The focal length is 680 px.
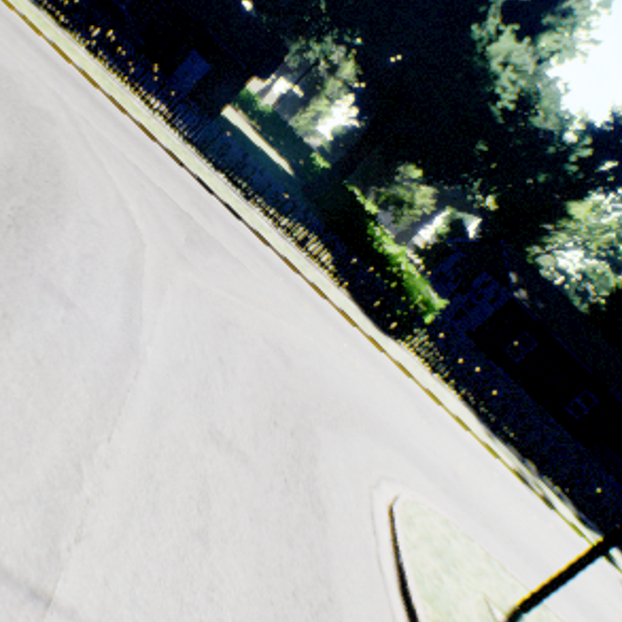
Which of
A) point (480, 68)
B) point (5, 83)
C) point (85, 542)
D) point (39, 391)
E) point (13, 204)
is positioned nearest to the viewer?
point (85, 542)

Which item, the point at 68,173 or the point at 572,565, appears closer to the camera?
the point at 68,173

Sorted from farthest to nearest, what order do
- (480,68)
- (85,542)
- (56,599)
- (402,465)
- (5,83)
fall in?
(480,68) → (402,465) → (5,83) → (85,542) → (56,599)

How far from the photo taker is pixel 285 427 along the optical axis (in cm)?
1010

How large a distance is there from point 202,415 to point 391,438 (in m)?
7.00

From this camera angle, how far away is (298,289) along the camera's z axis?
18.8m

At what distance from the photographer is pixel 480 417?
2690 centimetres

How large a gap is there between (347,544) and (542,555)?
10123 millimetres

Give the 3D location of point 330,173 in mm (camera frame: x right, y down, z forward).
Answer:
(1095, -9769, 47162)

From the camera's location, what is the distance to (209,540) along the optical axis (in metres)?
6.43

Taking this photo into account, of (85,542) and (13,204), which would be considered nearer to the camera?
(85,542)

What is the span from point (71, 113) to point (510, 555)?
12806 millimetres

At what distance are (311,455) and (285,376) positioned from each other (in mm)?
2062

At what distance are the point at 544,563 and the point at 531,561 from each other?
99 cm

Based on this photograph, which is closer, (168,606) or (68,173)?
(168,606)

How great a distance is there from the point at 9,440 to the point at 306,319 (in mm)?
11852

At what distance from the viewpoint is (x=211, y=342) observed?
10197 mm

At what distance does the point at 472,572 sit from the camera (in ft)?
38.8

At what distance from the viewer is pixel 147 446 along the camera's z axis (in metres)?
6.68

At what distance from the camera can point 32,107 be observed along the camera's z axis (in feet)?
38.8

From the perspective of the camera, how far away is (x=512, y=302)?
40.3m

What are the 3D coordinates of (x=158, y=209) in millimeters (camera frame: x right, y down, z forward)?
(-3177, -2122, 13499)

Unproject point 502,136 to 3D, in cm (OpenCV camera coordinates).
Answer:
(1036, -995, 3922)
